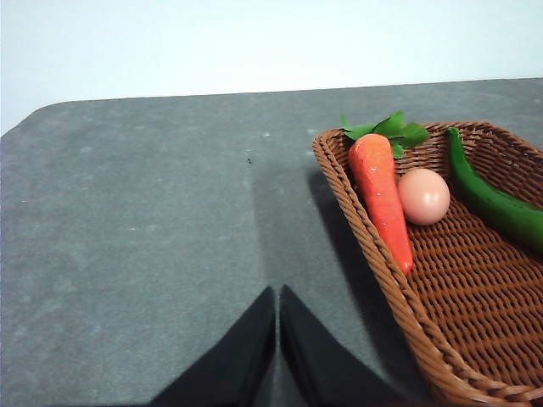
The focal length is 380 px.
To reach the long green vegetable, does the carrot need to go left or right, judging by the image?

right

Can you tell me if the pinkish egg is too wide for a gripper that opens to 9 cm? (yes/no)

no

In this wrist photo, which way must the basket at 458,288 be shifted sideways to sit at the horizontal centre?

left

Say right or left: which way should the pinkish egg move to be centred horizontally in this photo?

left

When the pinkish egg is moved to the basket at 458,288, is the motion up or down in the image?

down

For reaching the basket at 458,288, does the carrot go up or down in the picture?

down

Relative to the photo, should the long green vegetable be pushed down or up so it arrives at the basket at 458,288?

down

